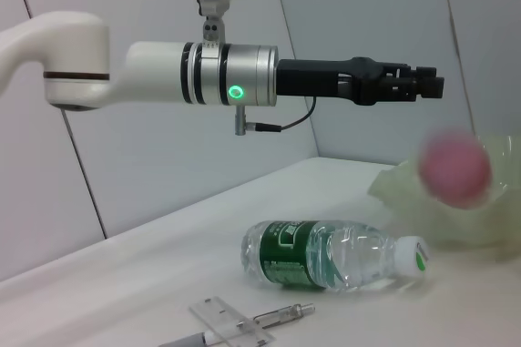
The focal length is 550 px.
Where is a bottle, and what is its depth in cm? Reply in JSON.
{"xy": [334, 255], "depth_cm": 47.4}
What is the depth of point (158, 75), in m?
0.510
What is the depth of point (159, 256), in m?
0.712
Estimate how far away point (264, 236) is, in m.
0.523
